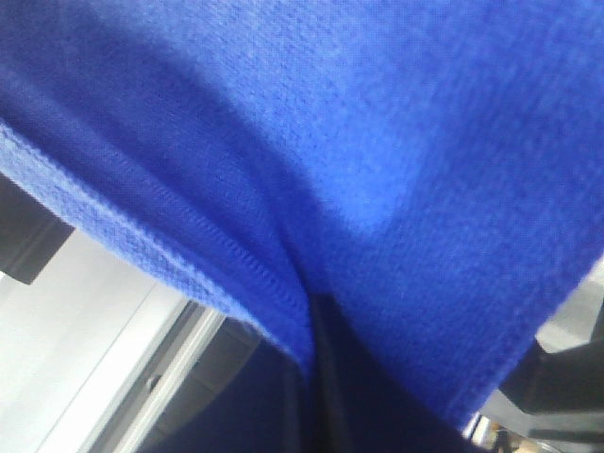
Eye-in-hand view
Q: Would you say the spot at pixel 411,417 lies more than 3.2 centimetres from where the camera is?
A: yes
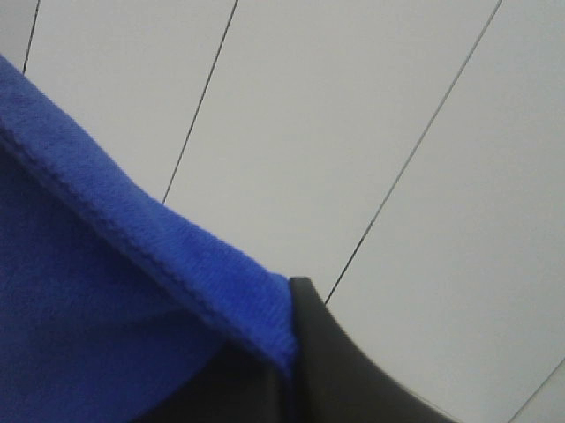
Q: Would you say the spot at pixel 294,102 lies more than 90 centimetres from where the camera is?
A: no
